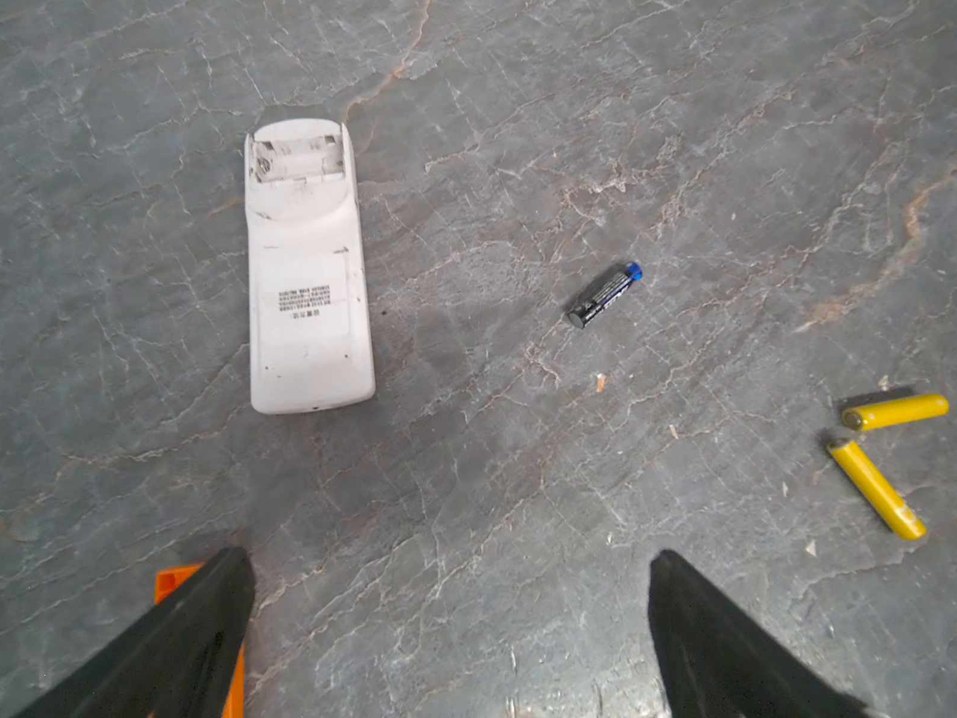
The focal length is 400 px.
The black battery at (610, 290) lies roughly 15.5 centimeters from the fingertips.
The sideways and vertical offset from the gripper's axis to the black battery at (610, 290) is 8.5 centimeters right and 2.2 centimeters up.
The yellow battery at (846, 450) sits 20.3 centimeters from the gripper's fingertips.
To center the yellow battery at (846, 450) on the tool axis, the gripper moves 18.4 centimeters right and 3.3 centimeters down.
